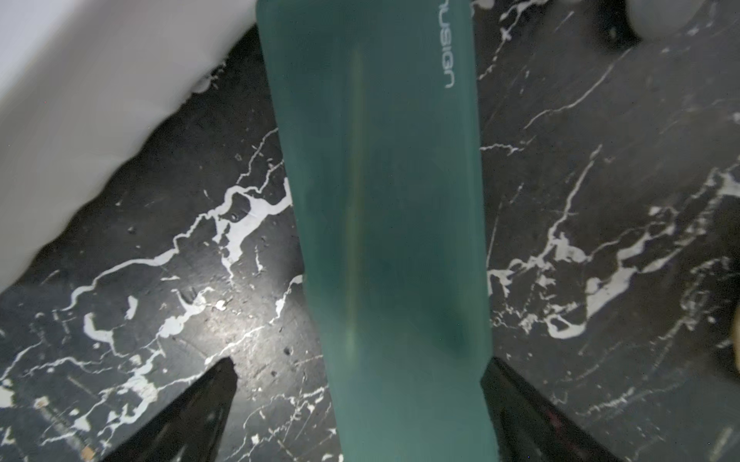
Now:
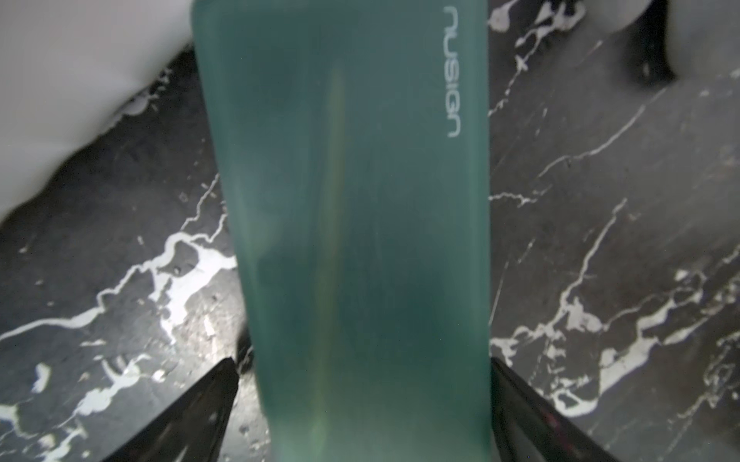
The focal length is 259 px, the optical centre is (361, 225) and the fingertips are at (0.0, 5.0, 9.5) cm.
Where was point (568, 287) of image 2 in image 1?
[554, 224]
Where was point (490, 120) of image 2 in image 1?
[480, 82]
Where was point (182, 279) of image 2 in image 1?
[238, 224]
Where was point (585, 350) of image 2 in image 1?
[572, 279]
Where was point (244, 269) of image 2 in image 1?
[296, 202]
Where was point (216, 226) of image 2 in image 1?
[263, 179]
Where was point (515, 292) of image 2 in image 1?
[509, 229]
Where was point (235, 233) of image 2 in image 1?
[288, 175]
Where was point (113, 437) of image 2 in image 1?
[185, 356]
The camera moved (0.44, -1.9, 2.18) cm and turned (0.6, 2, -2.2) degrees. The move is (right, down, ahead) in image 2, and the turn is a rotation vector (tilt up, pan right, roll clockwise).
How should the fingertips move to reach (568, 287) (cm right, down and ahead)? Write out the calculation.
Match in image 1: (554, 224)
Lens distortion: small
With the camera's turn undone = (554, 224) rotated by (-0.6, -2, 2.2) degrees = (540, 234)
Disparity in y = 234 - 287 = -53 px
Pixels from centre = 234 - 225 = 9 px
Depth = (focal length · move down - pixels from centre · move ahead) / disparity = (259 · (-1.9) - 9 · 2.18) / (-53) = (-492.1 - 19.62) / (-53) = -511.72 / (-53) = 9.7 cm
Right of the camera = (x - centre x) · depth / focal length = (568 - 361) · 9.7 / 259 = 7.8 cm
Down from the camera = (y - centre y) · depth / focal length = (287 - 225) · 9.7 / 259 = 2.3 cm
Offset = (right, down, depth) - fingertips = (7.8, 2.3, 9.7) - (0.0, 5.0, 9.5) = (7.8, -2.7, 0.2) cm
Between the fingers? no
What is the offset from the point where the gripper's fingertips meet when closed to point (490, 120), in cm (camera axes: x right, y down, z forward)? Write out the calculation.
Match in image 1: (480, 82)
Lens distortion: small, but non-square pixels can throw off triangulation
Depth by eye ≈ 8.9 cm
Right of the camera ≈ 4.4 cm
Down from the camera ≈ -3.4 cm
Offset = (right, down, depth) - fingertips = (4.4, -3.4, 8.9) - (0.0, 5.0, 9.5) = (4.4, -8.4, -0.6) cm
Between the fingers? no
